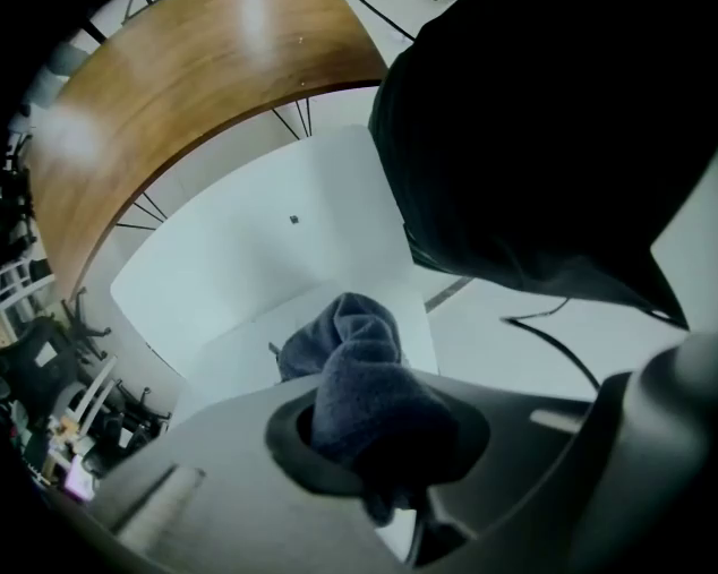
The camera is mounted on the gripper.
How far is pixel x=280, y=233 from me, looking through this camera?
Maybe 26.0cm.
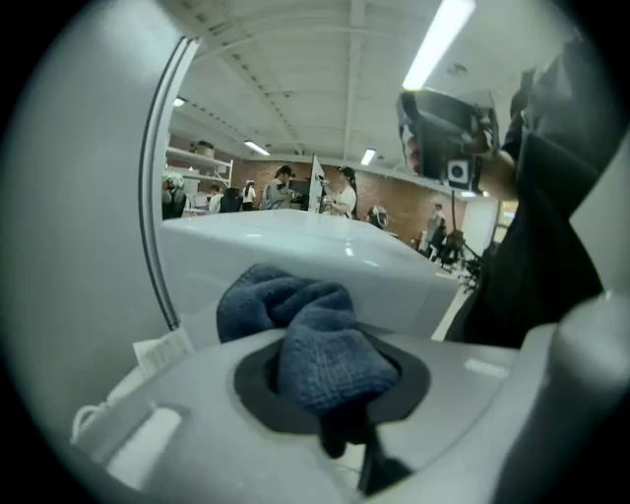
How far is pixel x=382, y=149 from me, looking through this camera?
Maybe 315.0cm.
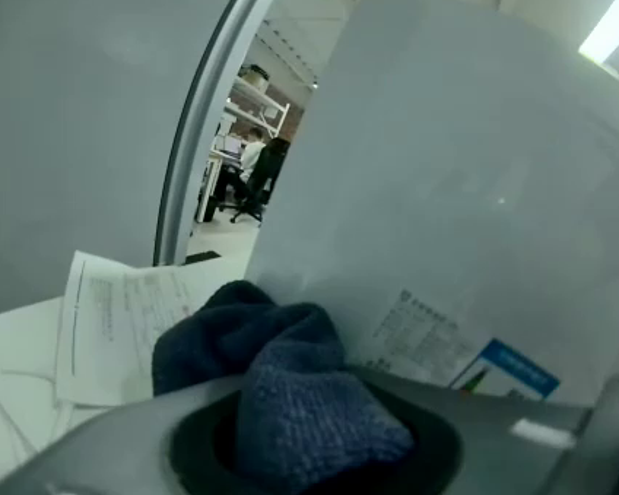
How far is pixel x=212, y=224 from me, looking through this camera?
Maybe 222.9cm.
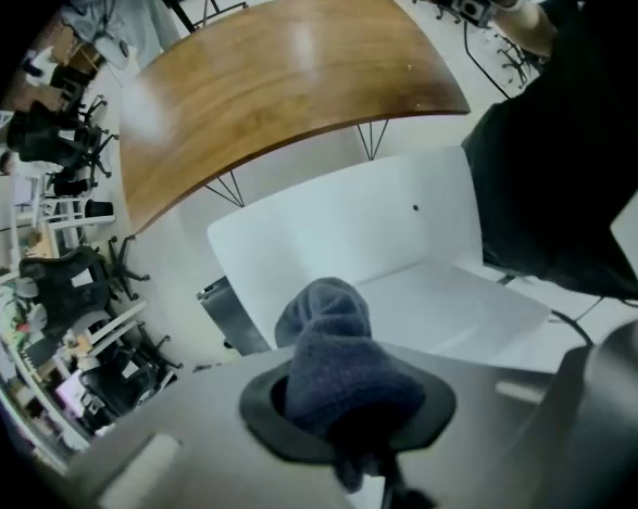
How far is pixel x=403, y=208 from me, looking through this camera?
Maybe 30.9cm.
